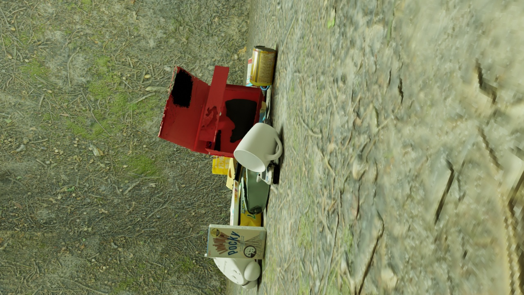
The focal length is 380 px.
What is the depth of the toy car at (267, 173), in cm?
89.1
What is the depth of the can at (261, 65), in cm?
107.6
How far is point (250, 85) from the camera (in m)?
1.22
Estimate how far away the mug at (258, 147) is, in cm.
84.8
